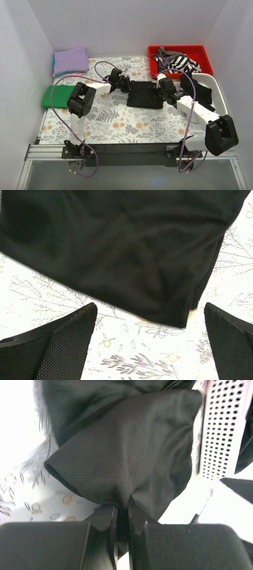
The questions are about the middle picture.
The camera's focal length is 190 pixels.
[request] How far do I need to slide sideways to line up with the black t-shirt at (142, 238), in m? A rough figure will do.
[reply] left: 0.01 meters
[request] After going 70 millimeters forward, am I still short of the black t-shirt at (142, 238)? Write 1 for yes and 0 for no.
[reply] 1
